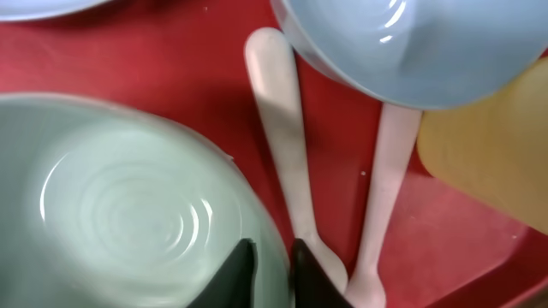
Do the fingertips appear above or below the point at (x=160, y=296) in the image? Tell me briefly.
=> In the image, the fingertips are above the point at (x=160, y=296).
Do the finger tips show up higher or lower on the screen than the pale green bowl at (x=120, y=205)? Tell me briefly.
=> The finger tips are lower in the image.
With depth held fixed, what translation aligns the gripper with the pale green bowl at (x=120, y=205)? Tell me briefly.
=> Shift it 6.4 cm left and 0.1 cm up.
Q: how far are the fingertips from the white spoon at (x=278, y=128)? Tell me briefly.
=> Something like 6.0 cm.
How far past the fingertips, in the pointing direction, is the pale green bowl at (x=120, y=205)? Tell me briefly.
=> About 2.5 cm, forward only.
